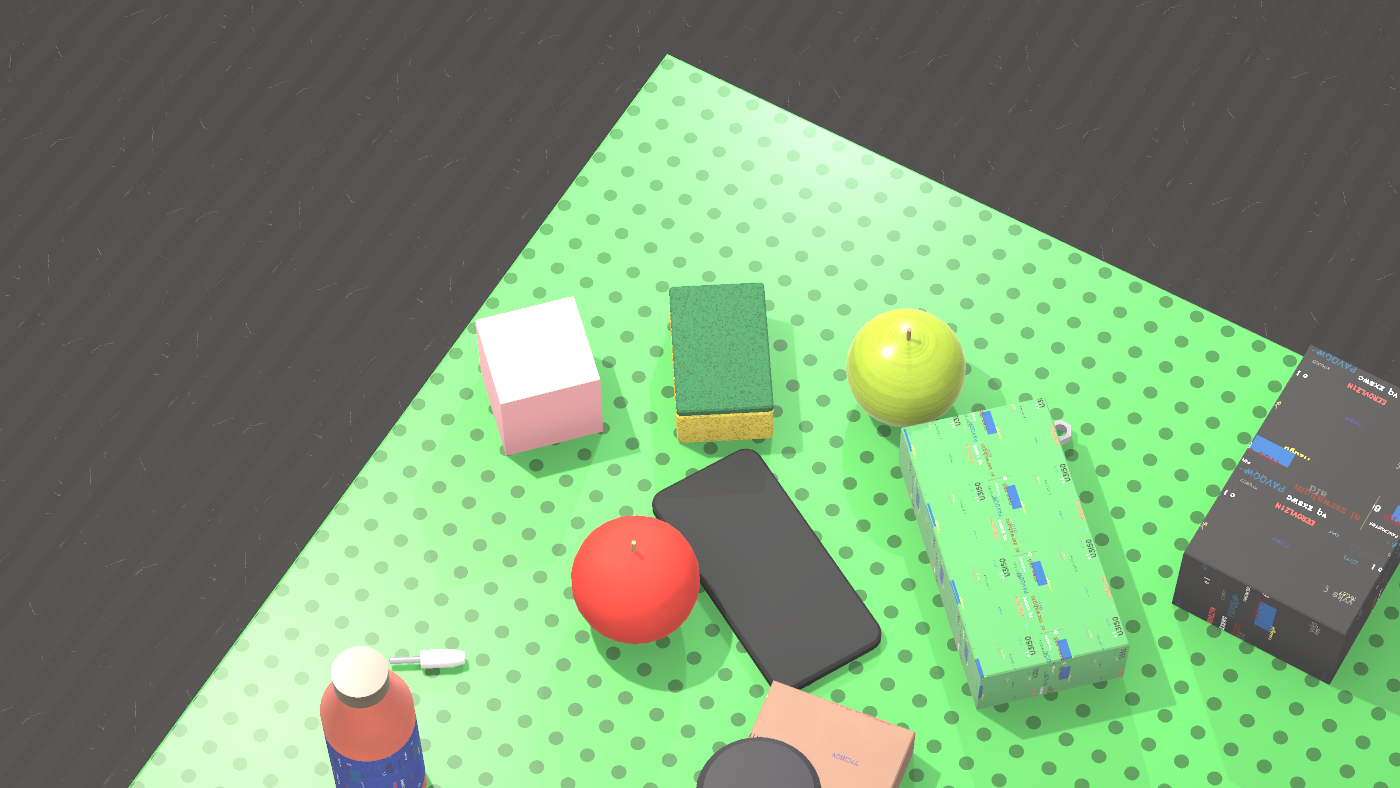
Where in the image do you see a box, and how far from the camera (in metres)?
(1012, 553), 2.000 metres

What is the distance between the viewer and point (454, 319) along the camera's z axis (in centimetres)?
292.5

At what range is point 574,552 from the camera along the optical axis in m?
2.05

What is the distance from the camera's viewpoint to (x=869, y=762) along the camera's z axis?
194.9 centimetres

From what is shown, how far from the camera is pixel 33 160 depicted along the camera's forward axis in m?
3.01

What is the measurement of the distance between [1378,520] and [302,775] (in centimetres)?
62.0

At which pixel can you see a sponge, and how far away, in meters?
[721,362], 2.070 meters

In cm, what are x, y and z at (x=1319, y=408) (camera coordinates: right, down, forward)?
(35.4, 0.8, 202.2)

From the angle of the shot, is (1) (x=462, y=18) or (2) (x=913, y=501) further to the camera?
(1) (x=462, y=18)

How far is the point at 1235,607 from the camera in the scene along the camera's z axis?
1.99 meters

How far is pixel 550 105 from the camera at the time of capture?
9.962ft

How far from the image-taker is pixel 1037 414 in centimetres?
204.7

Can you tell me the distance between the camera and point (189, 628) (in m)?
2.78

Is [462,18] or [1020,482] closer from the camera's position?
[1020,482]

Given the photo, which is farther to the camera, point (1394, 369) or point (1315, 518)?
point (1394, 369)

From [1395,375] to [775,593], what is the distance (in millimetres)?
1022

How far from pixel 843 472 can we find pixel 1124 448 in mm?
167

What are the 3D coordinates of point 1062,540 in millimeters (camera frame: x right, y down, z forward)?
(206, 83, 2004)

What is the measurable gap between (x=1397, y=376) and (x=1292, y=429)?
35.71 inches
